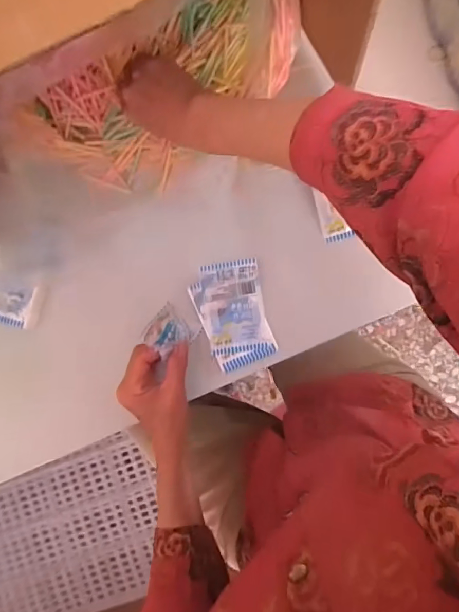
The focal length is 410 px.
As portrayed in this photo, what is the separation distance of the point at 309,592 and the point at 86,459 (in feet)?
2.13

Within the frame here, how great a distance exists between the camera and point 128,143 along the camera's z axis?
479 mm

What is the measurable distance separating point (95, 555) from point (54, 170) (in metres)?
0.72

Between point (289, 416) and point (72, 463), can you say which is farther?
point (72, 463)

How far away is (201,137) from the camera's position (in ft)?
1.26

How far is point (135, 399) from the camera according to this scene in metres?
0.41

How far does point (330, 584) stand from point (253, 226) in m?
0.35

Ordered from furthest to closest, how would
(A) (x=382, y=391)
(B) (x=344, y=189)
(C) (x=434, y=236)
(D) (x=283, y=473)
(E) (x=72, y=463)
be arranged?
(E) (x=72, y=463) > (A) (x=382, y=391) > (D) (x=283, y=473) > (B) (x=344, y=189) > (C) (x=434, y=236)

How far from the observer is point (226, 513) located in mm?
576

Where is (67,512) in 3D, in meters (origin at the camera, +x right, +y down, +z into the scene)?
(-0.319, 0.407, 0.799)

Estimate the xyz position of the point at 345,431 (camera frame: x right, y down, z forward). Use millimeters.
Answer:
(133, 144, 464)

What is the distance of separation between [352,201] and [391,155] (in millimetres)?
40

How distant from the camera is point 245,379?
3.543 ft

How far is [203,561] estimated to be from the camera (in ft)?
1.35

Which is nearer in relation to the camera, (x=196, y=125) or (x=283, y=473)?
(x=196, y=125)

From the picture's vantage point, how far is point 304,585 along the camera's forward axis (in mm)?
282

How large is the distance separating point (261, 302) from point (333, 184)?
189 mm

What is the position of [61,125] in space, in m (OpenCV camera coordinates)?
(-0.190, -0.204, 0.466)

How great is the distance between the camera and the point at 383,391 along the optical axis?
20.18 inches

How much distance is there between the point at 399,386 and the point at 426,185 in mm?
332

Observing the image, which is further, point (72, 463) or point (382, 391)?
point (72, 463)

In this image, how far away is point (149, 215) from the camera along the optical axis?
500mm

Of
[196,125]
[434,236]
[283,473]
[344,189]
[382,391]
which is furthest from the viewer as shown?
[382,391]
